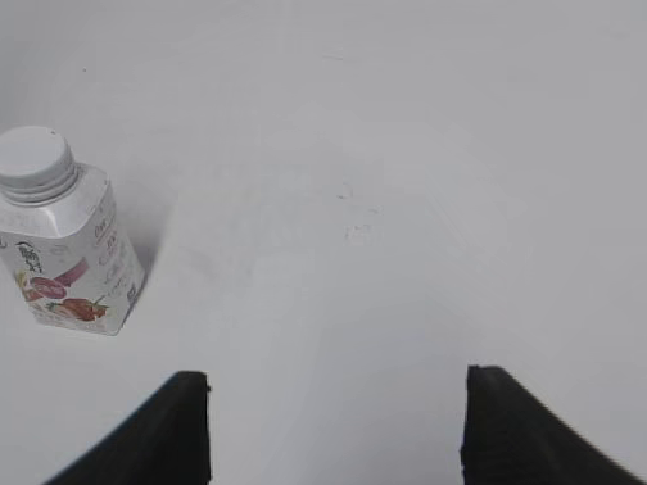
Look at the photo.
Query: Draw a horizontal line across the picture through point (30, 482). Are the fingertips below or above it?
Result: above
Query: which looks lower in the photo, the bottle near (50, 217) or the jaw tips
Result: the jaw tips
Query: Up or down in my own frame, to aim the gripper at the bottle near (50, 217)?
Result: down
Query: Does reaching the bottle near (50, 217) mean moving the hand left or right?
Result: left
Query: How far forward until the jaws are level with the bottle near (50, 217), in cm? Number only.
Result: 19.7
